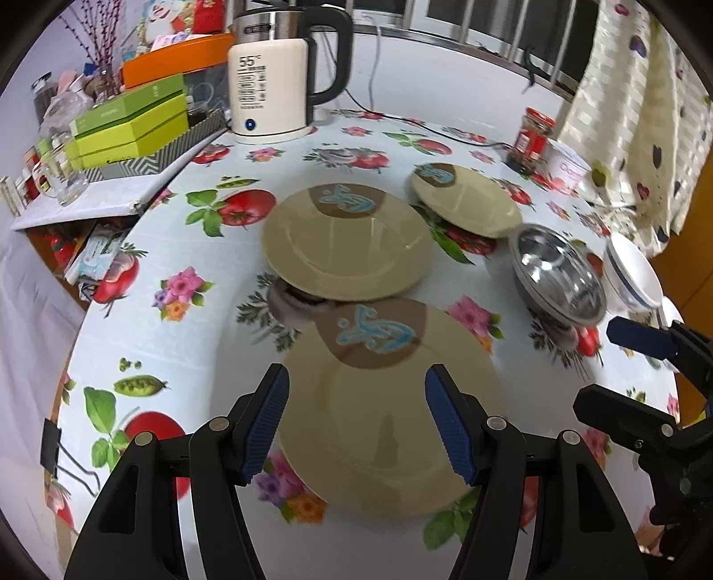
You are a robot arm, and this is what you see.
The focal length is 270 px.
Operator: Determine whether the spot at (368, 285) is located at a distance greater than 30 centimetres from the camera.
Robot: No
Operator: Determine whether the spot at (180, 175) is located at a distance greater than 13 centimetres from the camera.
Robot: Yes
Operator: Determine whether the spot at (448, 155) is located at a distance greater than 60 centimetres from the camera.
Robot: No
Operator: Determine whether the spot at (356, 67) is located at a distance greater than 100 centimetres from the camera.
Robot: No
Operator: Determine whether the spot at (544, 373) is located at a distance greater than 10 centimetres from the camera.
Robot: Yes
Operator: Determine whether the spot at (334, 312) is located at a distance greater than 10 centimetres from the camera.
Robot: Yes
